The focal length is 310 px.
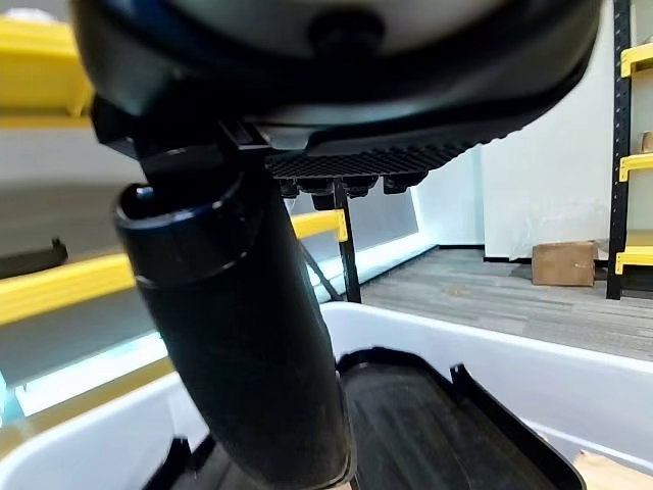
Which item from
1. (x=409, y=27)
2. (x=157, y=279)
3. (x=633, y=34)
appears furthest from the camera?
(x=633, y=34)

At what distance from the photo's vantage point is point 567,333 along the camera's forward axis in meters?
1.11

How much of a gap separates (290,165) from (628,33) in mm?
1591

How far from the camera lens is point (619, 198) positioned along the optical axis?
47.25 inches

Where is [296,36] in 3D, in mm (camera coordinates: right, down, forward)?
(-4, -30, 42)

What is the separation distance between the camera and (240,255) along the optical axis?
6.3 cm

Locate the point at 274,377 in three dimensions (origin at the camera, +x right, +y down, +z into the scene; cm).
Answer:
(-1.3, 3.0, 7.5)

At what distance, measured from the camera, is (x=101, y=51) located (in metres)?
0.04

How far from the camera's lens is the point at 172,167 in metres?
0.06

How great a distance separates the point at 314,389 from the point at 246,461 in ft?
0.10

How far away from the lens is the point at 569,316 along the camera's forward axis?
1.21 meters

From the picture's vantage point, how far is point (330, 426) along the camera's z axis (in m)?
0.09

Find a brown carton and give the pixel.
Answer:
(560, 261)

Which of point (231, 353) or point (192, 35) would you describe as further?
point (231, 353)

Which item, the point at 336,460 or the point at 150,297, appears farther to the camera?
the point at 336,460

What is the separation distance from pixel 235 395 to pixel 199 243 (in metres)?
0.04

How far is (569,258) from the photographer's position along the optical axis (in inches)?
55.60
